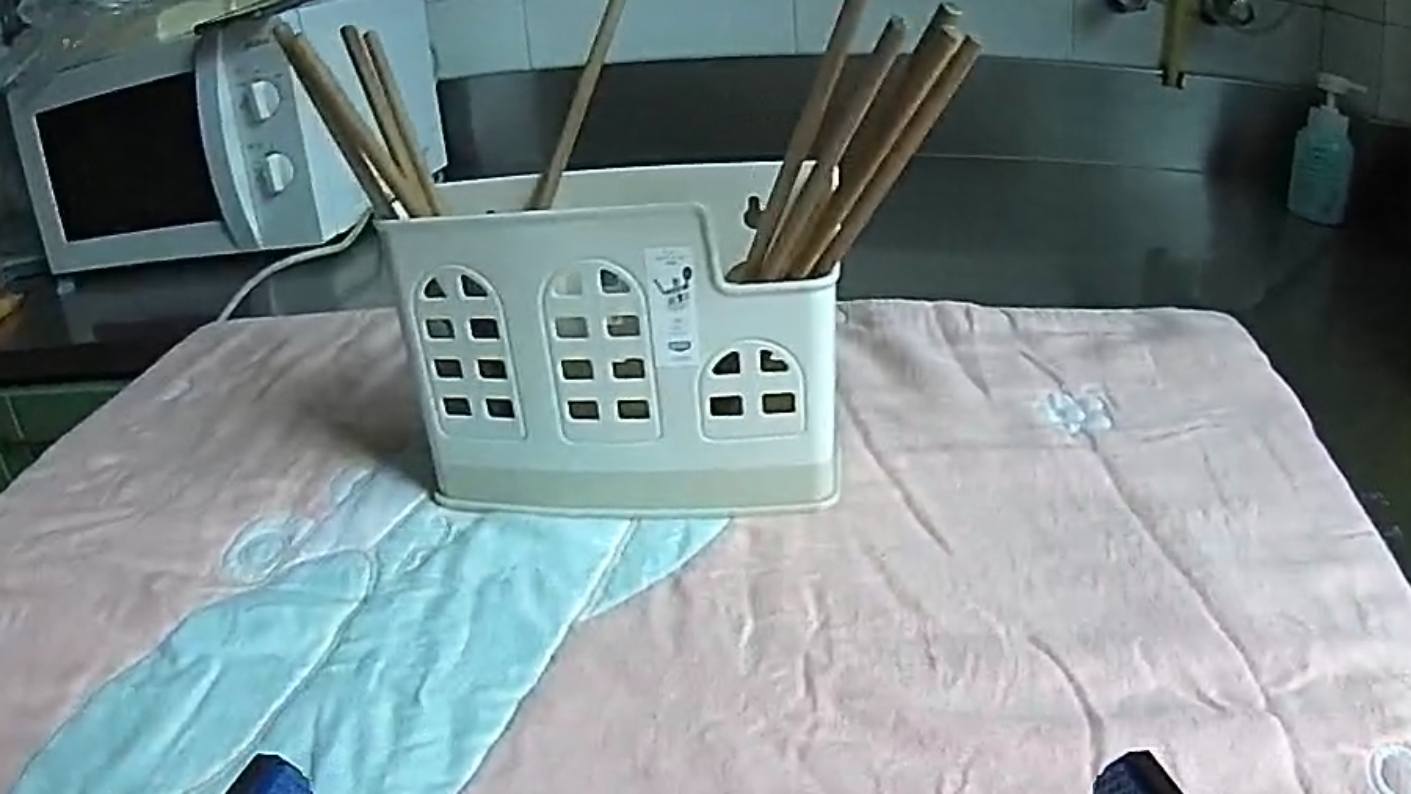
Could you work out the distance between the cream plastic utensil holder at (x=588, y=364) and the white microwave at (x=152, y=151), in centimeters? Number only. 76.6
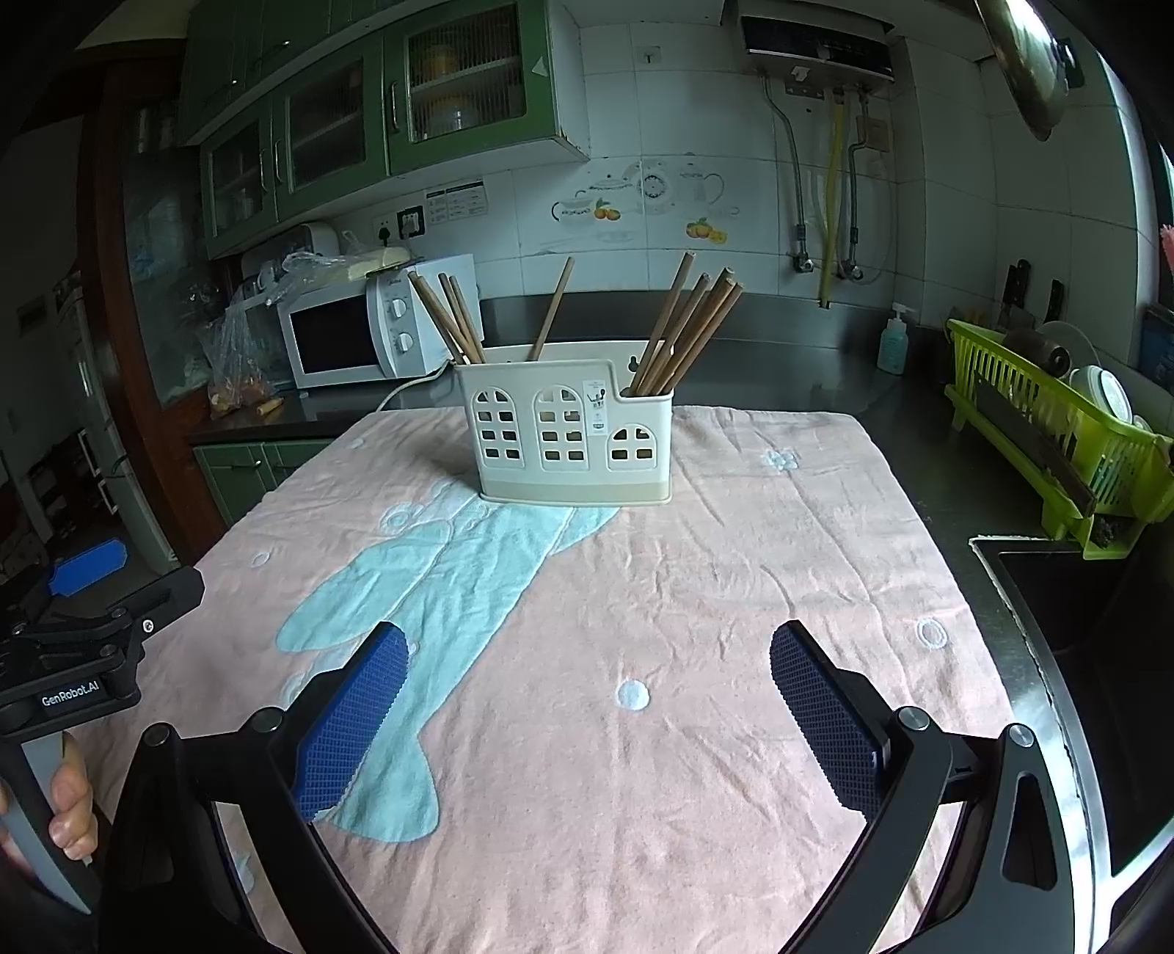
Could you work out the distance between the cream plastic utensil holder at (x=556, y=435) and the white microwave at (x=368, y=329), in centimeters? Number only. 70.7
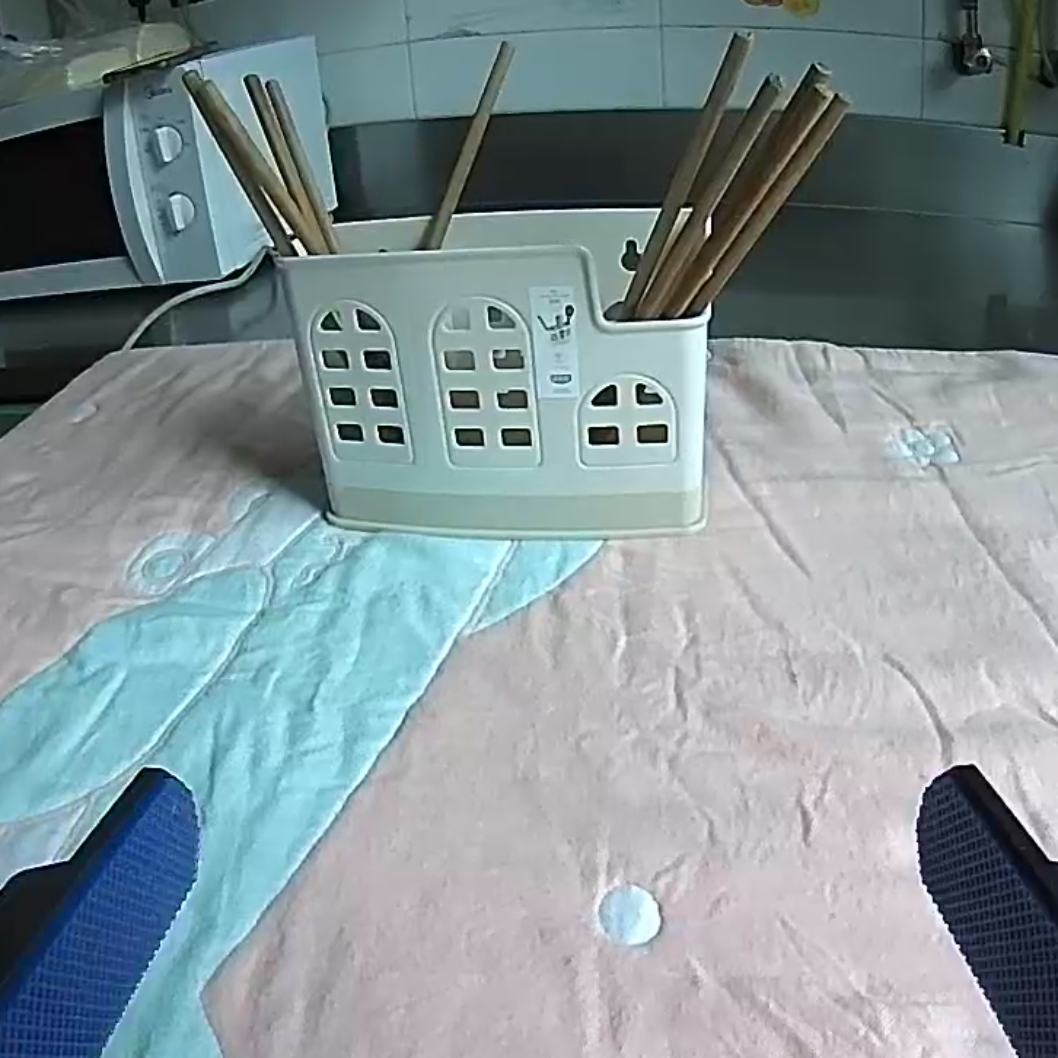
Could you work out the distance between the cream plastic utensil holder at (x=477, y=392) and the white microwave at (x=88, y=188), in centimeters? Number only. 73.1
